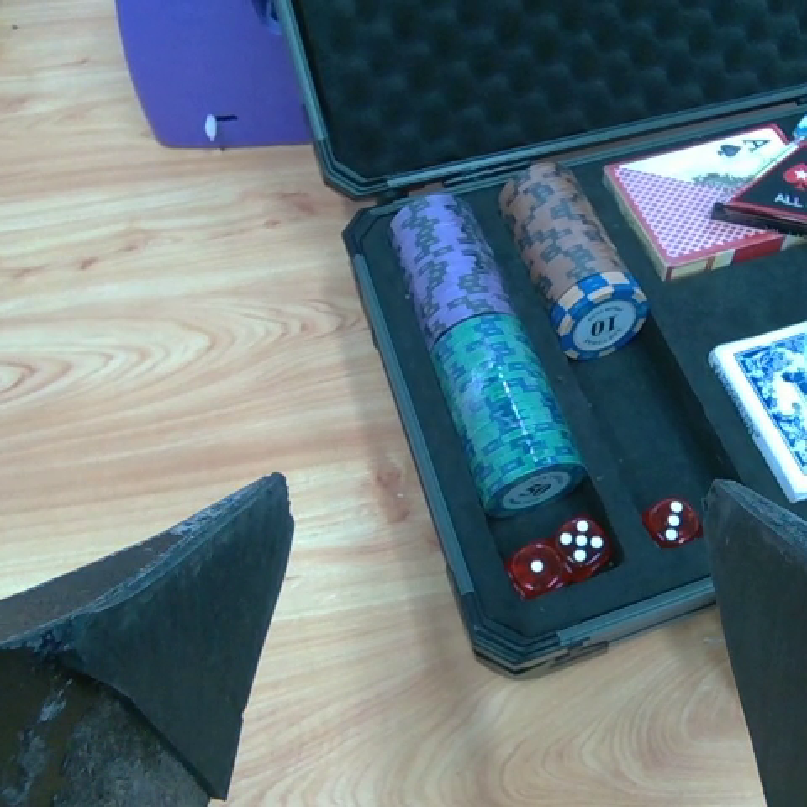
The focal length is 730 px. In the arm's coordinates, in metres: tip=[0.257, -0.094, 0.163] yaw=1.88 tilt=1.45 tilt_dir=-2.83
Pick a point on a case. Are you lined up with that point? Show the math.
Case: at (458, 88)
Spot straight below the gripper: (498, 630)
Error right in the image: about -0.021 m
Error up in the image: about 0.249 m
Image right, in the arm's axes = (cos(yaw), sin(yaw)) = (cos(1.88), sin(1.88)) = (-0.304, 0.953)
Image up, in the arm's axes = (-sin(yaw), cos(yaw)) = (-0.953, -0.304)
Move = error right * image right + error up * image up = -0.021 * (-0.304, 0.953) + 0.249 * (-0.953, -0.304) = (-0.231, -0.096) m
Target = tip + move = (0.257, -0.094) + (-0.231, -0.096) = (0.026, -0.190) m
Length of the move = sqrt((-0.231)^2 + (-0.096)^2) = 0.250 m
Lined up (within 0.02 m)? 0.250 >= 0.02, so no
